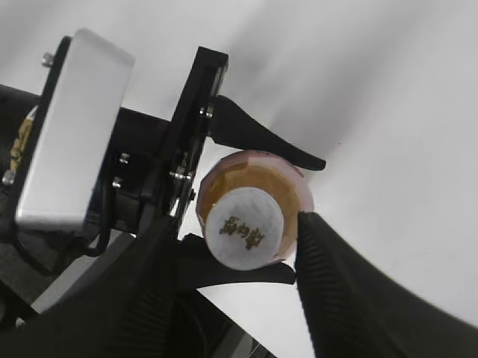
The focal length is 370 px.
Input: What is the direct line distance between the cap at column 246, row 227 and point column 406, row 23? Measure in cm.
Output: 28.1
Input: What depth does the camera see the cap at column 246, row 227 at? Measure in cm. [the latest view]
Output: 13.6
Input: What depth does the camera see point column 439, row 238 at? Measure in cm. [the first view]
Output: 33.3
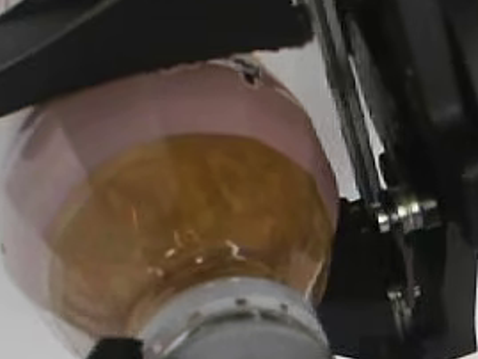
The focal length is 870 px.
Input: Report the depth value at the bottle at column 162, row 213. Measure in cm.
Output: 13.7
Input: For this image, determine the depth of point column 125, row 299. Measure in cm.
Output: 13.8
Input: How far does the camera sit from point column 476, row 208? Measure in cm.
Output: 14.7
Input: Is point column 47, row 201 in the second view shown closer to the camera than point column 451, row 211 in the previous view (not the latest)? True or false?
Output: True.
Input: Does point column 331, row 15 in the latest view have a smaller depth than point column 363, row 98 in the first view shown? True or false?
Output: True.
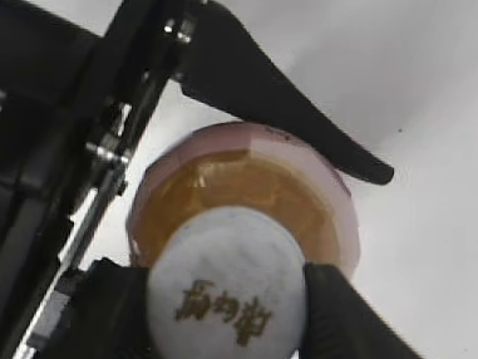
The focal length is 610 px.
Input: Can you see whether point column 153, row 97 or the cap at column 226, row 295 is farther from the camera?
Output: point column 153, row 97
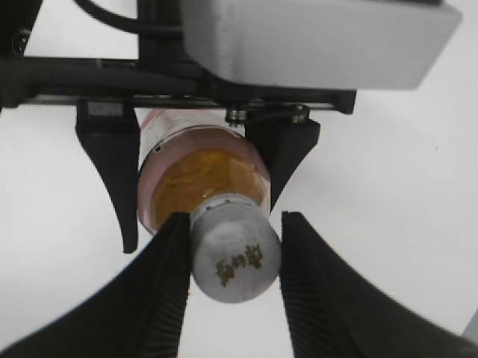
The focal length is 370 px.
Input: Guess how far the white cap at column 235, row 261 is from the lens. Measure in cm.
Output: 10.7
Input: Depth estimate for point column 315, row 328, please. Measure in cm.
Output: 7.6
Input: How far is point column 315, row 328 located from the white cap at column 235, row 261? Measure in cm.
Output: 3.6
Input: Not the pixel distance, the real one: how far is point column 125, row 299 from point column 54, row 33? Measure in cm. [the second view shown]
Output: 4.7
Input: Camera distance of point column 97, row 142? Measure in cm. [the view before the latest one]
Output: 15.1
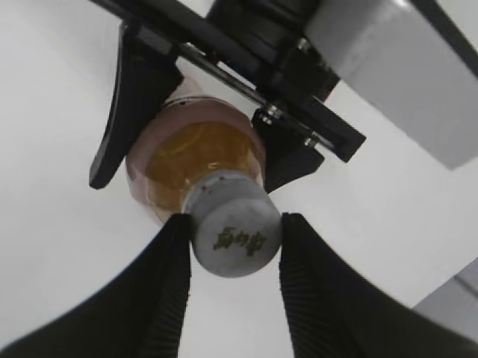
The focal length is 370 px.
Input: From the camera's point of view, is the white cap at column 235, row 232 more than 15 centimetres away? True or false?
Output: False.
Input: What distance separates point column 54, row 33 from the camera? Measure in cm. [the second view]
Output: 15.0
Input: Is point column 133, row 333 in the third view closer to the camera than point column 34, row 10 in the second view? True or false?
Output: True.
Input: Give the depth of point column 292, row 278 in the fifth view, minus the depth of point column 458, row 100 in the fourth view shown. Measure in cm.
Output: -27.4
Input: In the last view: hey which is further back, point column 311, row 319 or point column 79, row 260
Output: point column 79, row 260
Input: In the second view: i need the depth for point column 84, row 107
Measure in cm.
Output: 14.9
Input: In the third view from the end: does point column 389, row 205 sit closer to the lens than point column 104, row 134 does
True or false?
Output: False.
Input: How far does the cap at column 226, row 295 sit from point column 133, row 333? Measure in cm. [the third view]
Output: 1.8
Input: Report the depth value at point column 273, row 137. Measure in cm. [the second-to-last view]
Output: 17.2
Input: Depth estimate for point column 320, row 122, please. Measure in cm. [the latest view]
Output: 17.8
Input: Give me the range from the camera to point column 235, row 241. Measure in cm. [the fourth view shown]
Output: 10.6
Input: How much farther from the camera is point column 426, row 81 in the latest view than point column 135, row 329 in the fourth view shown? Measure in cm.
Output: 3.1
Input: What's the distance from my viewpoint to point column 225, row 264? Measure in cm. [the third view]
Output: 10.8
